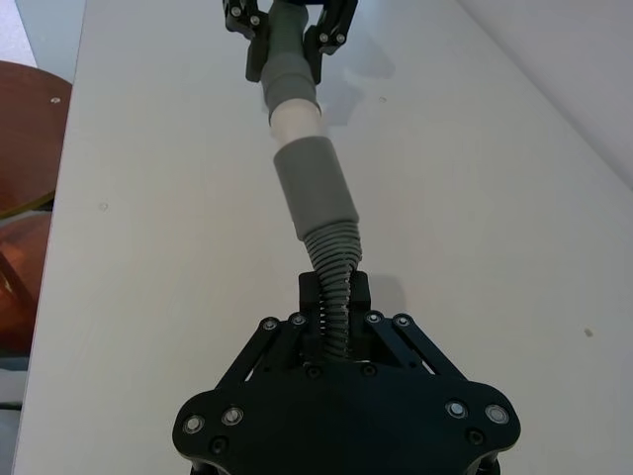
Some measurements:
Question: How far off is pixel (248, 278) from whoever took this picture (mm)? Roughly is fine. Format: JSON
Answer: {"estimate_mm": 226}

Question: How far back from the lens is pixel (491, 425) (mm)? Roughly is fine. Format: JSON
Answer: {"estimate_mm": 102}

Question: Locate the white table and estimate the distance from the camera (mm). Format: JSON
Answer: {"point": [475, 198], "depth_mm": 332}

